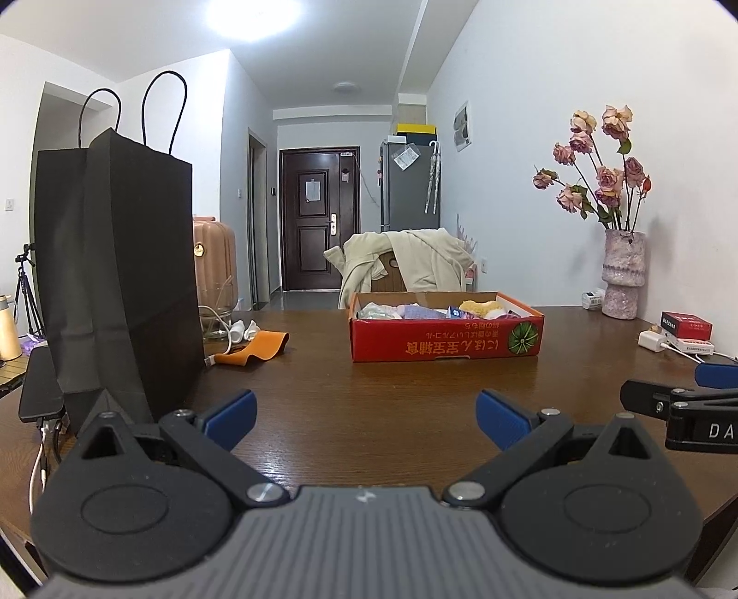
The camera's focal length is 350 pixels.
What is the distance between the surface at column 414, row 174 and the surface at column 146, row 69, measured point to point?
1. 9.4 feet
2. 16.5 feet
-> 1
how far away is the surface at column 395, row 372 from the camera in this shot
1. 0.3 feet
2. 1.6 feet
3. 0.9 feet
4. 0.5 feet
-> 2
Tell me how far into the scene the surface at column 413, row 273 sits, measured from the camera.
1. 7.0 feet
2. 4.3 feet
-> 2
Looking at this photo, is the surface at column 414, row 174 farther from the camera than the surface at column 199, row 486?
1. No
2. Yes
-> 2
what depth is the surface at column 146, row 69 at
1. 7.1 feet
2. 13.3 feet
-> 1
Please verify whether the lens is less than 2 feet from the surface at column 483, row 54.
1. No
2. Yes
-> 1
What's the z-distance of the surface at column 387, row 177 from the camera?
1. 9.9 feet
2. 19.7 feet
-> 1
